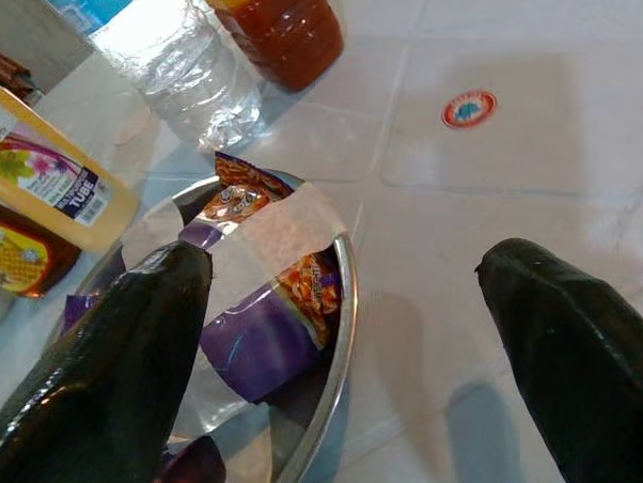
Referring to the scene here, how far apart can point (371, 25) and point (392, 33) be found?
0.026 m

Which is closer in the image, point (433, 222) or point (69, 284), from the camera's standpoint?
point (433, 222)

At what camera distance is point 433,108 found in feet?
0.690

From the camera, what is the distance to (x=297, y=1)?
23.8 cm

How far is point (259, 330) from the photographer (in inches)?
5.50

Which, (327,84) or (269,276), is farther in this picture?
(327,84)

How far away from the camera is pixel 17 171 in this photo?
23.5 centimetres

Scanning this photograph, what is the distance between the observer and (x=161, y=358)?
70 mm

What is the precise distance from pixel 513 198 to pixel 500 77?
73 mm

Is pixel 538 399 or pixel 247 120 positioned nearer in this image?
pixel 538 399

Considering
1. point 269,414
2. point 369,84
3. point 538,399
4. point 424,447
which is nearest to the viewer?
point 538,399

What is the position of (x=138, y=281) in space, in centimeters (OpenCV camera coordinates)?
(-3.1, 0.7, 7.2)

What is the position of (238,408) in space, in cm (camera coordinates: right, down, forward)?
(-2.7, 5.5, 13.9)

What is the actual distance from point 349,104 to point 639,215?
0.517 feet

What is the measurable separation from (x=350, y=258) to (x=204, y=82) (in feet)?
0.542

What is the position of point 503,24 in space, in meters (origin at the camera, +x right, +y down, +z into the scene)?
(0.094, -0.112, 0.219)

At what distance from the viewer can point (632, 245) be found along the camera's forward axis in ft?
0.432

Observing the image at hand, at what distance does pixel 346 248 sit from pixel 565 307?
0.274ft

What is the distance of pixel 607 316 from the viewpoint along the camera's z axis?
0.213 feet

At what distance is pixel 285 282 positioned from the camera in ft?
0.471

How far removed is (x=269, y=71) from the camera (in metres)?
0.268

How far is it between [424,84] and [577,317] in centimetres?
18.3

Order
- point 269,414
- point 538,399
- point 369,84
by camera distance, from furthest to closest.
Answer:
point 369,84 → point 269,414 → point 538,399
